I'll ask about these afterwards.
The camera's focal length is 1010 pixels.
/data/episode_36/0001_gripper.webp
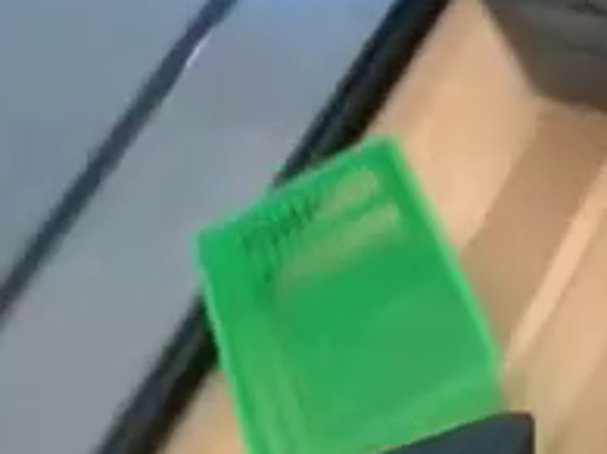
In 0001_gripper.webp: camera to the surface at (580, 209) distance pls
about 49.0 centimeters
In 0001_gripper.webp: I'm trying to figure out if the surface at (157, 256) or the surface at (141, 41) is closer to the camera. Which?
the surface at (157, 256)
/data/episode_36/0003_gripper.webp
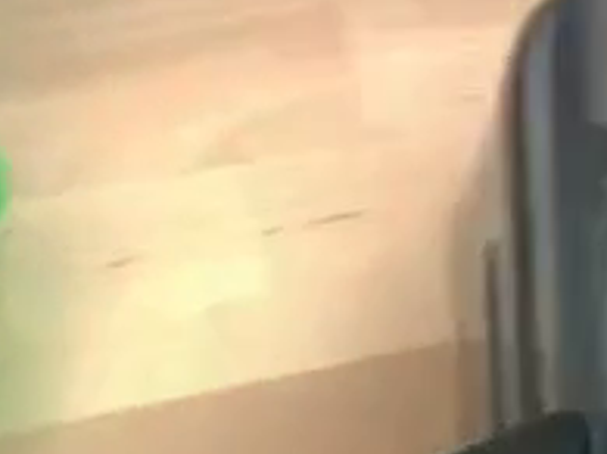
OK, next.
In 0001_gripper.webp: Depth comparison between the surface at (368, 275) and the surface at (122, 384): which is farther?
the surface at (122, 384)
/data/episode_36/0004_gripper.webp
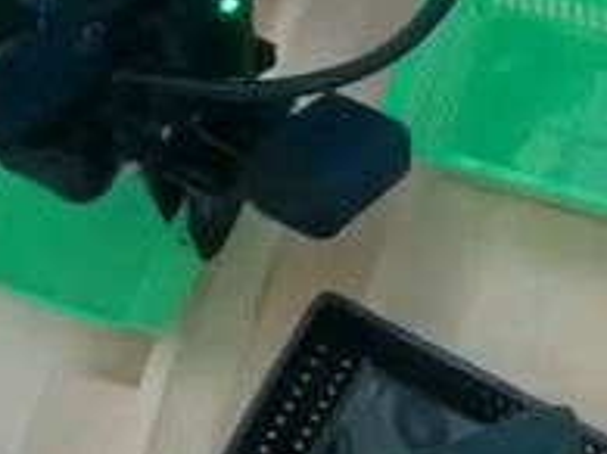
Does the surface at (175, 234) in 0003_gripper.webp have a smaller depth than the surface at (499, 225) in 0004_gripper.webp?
yes
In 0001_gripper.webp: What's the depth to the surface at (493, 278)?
about 48.9 centimeters
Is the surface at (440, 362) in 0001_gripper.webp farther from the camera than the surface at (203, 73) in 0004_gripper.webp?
yes
